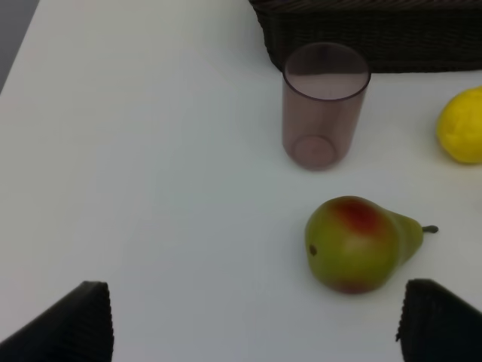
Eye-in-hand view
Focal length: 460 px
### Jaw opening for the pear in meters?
0.061 m

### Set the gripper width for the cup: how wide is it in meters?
0.055 m

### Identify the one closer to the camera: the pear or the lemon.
the pear

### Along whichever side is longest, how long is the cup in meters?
0.097 m

